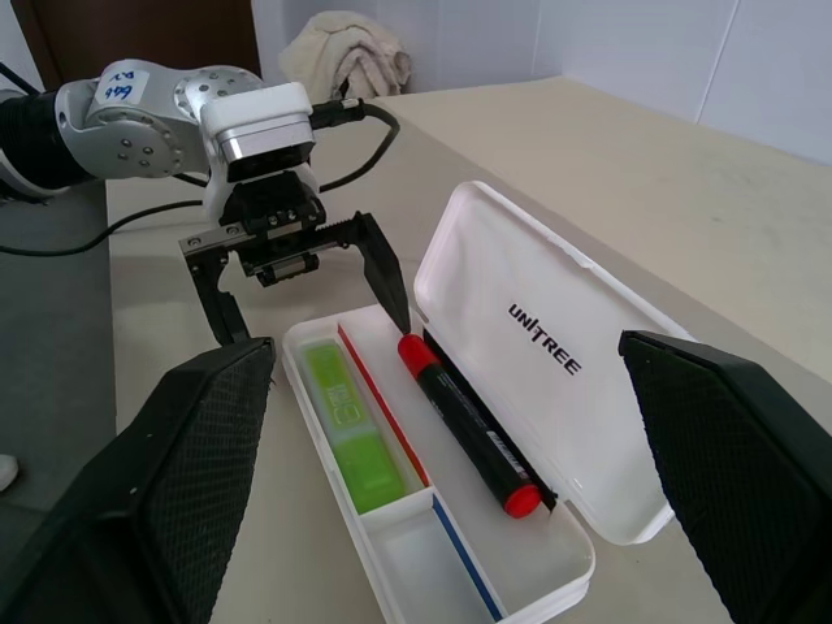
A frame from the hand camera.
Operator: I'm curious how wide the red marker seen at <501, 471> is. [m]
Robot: 0.017 meters
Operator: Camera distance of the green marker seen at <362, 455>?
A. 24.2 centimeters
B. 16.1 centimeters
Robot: A
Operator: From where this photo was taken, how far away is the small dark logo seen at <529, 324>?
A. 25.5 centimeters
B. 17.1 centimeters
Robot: A
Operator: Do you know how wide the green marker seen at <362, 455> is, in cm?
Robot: 2.3 centimeters
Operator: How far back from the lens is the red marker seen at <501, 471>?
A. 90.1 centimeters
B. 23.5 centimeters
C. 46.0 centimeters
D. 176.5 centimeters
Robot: B
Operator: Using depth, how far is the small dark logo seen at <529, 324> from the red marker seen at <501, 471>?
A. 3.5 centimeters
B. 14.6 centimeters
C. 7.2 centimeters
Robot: C
